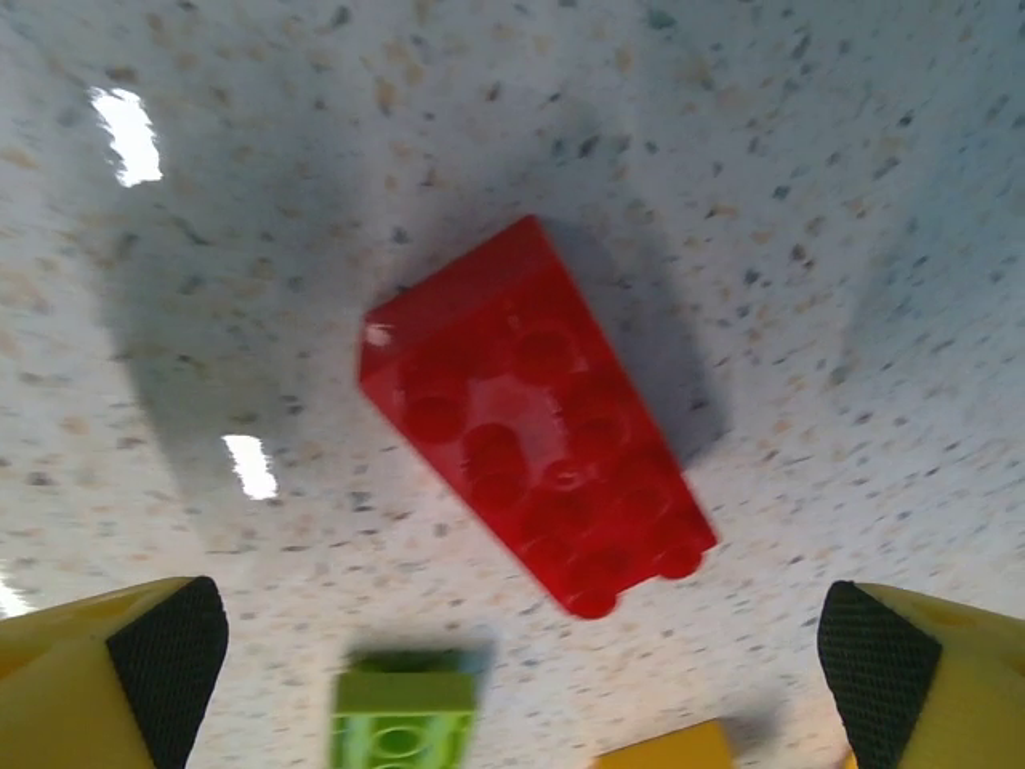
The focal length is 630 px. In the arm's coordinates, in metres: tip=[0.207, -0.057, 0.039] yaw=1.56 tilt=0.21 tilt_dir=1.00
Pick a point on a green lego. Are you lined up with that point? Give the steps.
Green lego: pixel (404, 704)
Going straight down, the gripper lands at: (510, 564)
Gap right in the picture ~ -0.021 m
Gap up in the picture ~ -0.052 m
Picture right, in the arm's axes = (cos(yaw), sin(yaw)) = (cos(1.56), sin(1.56)) = (0.011, 1.000)
Picture up, in the arm's axes = (-sin(yaw), cos(yaw)) = (-1.000, 0.011)
Move = gap right * picture right + gap up * picture up = -0.021 * (0.011, 1.000) + (-0.052) * (-1.000, 0.011) = (0.052, -0.022) m
Target = tip + move = (0.207, -0.057) + (0.052, -0.022) = (0.259, -0.079) m
Distance to move = sqrt(0.052**2 + (-0.022)**2) = 0.056 m
Lined up (within 0.02 m)? 0.056 >= 0.02, so no
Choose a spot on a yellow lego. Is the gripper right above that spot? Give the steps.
Yellow lego: pixel (699, 745)
Going straight down, the gripper lands at: (510, 564)
Gap right in the picture ~ 0.057 m
Gap up in the picture ~ -0.107 m
Picture right, in the arm's axes = (cos(yaw), sin(yaw)) = (cos(1.56), sin(1.56)) = (0.011, 1.000)
Picture up, in the arm's axes = (-sin(yaw), cos(yaw)) = (-1.000, 0.011)
Move = gap right * picture right + gap up * picture up = 0.057 * (0.011, 1.000) + (-0.107) * (-1.000, 0.011) = (0.108, 0.056) m
Target = tip + move = (0.207, -0.057) + (0.108, 0.056) = (0.315, -0.001) m
Distance to move = sqrt(0.108**2 + 0.056**2) = 0.122 m
Lined up (within 0.02 m)? 0.122 >= 0.02, so no
